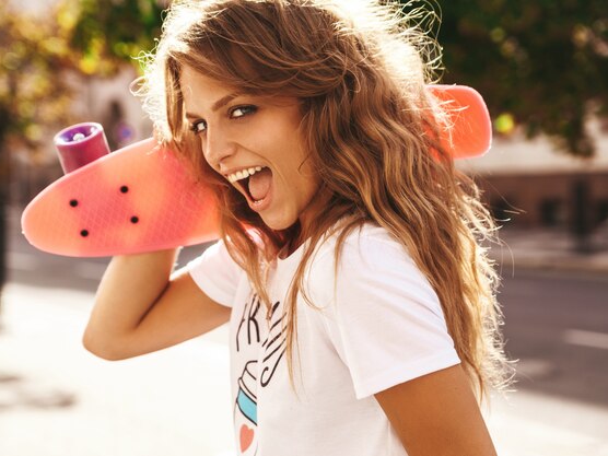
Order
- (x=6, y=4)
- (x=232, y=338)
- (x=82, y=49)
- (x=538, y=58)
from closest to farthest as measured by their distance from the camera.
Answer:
(x=232, y=338), (x=82, y=49), (x=538, y=58), (x=6, y=4)

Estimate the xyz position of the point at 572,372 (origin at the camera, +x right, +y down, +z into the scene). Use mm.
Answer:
(1990, 1070, 5974)

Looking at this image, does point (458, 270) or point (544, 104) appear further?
point (544, 104)

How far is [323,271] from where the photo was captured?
110cm

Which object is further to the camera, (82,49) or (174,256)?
(82,49)

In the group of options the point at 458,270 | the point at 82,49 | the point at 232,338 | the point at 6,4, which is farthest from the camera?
the point at 6,4

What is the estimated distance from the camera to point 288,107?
1277mm

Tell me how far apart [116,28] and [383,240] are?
6.65 metres

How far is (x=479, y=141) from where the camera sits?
1636 mm

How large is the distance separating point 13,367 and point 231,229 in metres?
4.38

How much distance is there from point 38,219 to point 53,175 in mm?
36570

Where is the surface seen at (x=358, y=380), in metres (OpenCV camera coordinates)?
(0.07, 0.20, 1.06)

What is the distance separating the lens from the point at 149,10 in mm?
6654

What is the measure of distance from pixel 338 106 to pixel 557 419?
393cm

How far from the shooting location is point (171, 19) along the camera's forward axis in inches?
57.7

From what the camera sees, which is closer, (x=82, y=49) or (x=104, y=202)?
(x=104, y=202)

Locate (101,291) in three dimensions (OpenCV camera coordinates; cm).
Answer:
(-43, 13, 169)

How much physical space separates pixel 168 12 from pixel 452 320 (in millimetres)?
880

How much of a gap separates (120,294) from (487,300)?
74 cm

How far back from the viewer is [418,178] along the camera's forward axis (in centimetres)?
125

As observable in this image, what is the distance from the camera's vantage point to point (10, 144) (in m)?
25.6

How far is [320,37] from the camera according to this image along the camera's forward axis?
4.15 ft

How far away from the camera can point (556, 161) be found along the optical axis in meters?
20.2
